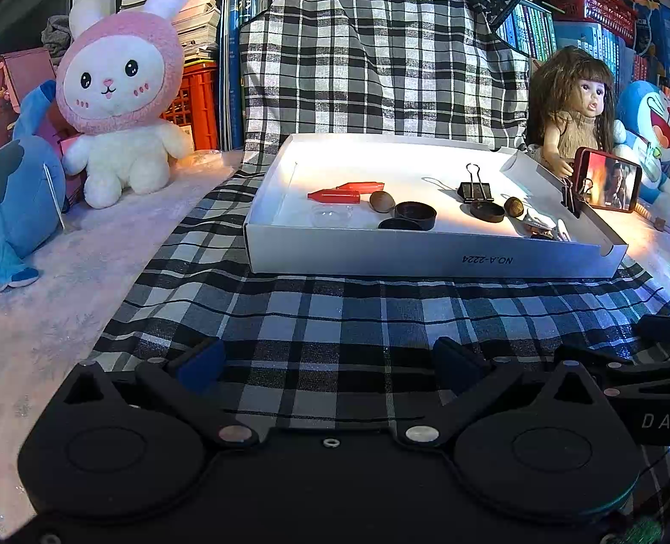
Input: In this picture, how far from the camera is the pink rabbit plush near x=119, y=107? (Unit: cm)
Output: 25.1 centimeters
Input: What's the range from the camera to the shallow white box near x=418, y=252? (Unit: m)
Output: 0.184 meters
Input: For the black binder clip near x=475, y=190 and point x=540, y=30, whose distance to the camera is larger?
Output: point x=540, y=30
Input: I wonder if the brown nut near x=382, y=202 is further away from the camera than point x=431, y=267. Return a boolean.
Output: true
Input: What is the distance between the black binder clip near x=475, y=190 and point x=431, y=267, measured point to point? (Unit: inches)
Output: 5.7 inches
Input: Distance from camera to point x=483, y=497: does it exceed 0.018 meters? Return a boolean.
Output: true
